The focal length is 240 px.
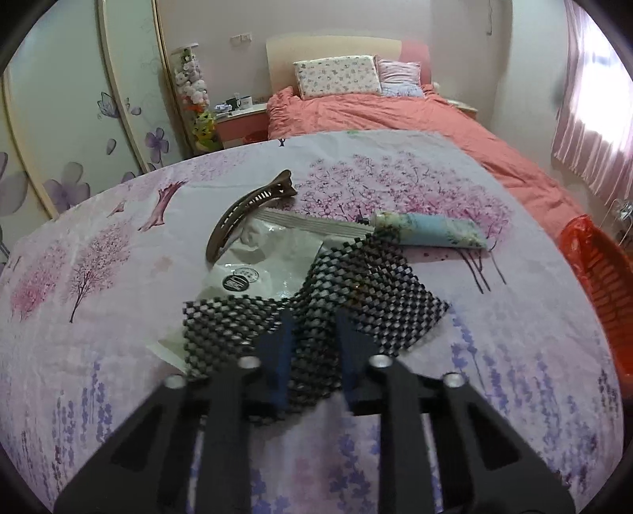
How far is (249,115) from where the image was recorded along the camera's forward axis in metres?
1.51

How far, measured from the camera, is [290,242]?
0.17 m

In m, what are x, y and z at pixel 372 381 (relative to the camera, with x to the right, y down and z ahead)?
(0.019, 0.041, 0.072)

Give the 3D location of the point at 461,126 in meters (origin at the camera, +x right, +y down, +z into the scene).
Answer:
(0.879, -0.798, 1.120)

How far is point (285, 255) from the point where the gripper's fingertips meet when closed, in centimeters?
5.6

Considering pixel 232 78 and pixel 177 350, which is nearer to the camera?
pixel 177 350

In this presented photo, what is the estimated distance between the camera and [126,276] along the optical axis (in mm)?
170

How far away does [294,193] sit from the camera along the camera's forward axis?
22.0cm

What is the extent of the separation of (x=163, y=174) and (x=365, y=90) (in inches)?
69.77

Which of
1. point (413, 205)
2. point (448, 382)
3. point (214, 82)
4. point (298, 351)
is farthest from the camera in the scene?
point (214, 82)

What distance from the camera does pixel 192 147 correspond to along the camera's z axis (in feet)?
6.01

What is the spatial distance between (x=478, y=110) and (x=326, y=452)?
10.275ft

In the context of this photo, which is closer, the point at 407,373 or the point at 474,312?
the point at 407,373

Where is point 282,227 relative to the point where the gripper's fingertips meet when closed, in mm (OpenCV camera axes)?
(-25, -57, 48)

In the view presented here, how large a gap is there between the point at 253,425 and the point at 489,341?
148 millimetres

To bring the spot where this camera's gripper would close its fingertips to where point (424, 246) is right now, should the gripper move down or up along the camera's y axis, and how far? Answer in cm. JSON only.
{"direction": "up", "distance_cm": 4.3}

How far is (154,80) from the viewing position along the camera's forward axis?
44.25 inches

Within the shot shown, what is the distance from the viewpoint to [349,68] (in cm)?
143.4

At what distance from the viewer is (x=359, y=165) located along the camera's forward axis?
10.28 inches

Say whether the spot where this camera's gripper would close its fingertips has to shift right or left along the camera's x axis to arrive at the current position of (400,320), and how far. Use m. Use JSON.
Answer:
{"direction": "right", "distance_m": 0.048}

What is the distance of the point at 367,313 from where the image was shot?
12.9cm

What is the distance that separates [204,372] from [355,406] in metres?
0.08

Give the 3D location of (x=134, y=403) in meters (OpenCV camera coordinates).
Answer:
(-0.115, 0.092, 0.100)

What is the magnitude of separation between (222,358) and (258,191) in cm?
13.7

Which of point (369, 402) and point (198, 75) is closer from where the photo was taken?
point (369, 402)

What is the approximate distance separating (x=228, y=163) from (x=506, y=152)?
53.68 inches

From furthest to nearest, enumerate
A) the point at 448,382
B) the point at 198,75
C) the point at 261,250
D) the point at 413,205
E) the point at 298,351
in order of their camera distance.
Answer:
1. the point at 198,75
2. the point at 413,205
3. the point at 261,250
4. the point at 298,351
5. the point at 448,382
